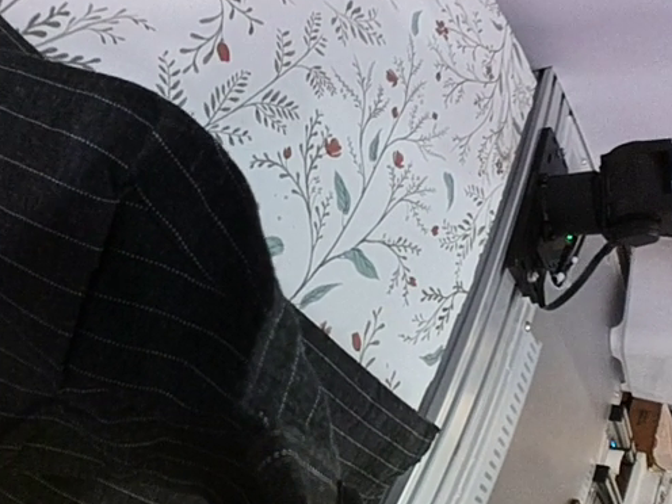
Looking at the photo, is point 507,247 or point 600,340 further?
point 600,340

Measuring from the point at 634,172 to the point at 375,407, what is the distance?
30.2cm

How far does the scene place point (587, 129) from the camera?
576 millimetres

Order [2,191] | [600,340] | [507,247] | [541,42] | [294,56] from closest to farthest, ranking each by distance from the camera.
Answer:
1. [2,191]
2. [294,56]
3. [507,247]
4. [541,42]
5. [600,340]

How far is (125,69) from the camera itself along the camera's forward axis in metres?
0.172

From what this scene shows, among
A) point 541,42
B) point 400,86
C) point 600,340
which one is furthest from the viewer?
point 600,340

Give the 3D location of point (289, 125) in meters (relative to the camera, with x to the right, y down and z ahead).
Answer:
(-0.024, -0.065, 0.231)

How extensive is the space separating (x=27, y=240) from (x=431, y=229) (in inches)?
9.69

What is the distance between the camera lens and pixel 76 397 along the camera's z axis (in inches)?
5.37

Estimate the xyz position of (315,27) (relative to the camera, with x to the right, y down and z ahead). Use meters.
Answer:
(-0.011, -0.130, 0.247)

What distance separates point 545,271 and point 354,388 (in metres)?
0.284

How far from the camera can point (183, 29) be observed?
191mm

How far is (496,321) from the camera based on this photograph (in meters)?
0.364

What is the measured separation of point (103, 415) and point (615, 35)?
0.596 metres

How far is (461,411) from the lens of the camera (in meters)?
0.325

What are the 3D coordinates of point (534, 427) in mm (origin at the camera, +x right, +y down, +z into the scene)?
(205, 178, 421)

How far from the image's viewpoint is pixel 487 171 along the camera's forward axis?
14.58 inches

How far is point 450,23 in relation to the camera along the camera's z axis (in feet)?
1.164

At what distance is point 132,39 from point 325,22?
4.83 inches

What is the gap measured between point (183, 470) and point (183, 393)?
31 mm

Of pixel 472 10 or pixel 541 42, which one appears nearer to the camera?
pixel 472 10

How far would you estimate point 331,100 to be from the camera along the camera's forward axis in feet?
0.828
